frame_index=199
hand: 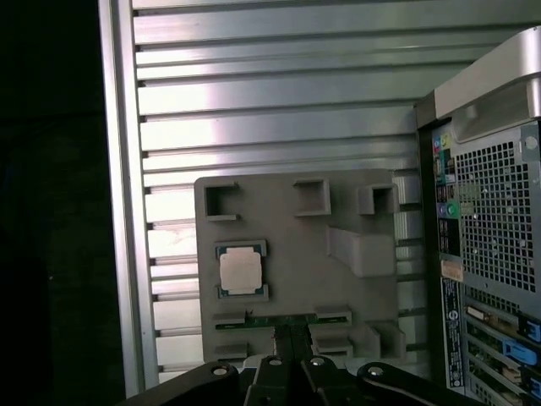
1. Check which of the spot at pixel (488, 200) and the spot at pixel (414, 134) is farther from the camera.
the spot at pixel (414, 134)
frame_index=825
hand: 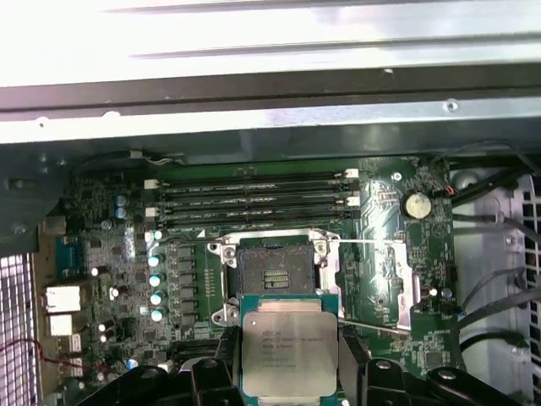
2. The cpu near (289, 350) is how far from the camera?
about 15.0 centimetres
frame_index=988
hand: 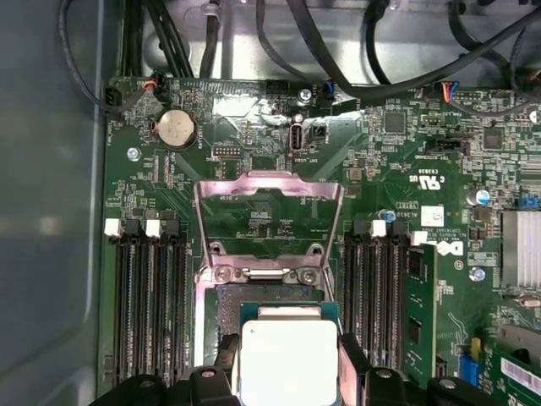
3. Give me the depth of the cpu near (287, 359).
about 14.7 centimetres
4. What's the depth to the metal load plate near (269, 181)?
about 18.6 centimetres
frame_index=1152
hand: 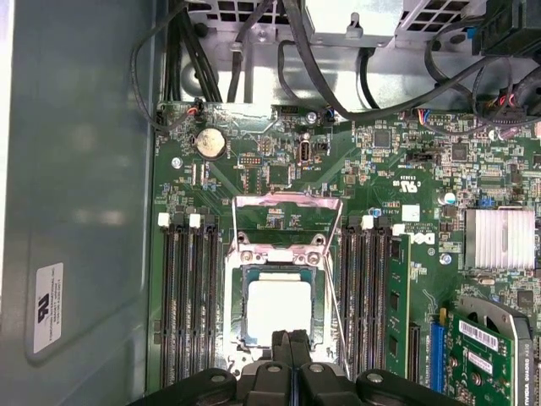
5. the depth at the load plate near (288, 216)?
about 24.1 centimetres
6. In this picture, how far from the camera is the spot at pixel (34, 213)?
about 11.6 centimetres
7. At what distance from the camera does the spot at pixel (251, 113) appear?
about 24.2 centimetres
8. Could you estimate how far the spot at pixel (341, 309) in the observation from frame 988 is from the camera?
about 18.6 centimetres
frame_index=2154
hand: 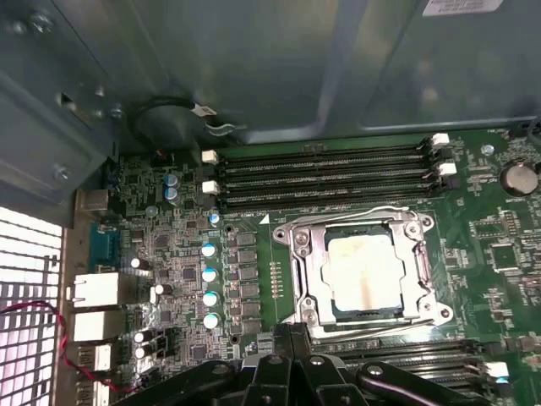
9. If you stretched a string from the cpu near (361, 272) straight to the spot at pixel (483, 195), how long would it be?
about 10.1 centimetres
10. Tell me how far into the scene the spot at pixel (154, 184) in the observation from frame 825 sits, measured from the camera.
about 24.2 centimetres
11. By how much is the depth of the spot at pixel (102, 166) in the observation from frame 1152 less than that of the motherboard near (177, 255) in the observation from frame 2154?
4.4 centimetres
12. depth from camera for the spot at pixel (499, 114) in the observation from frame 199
about 26.5 centimetres
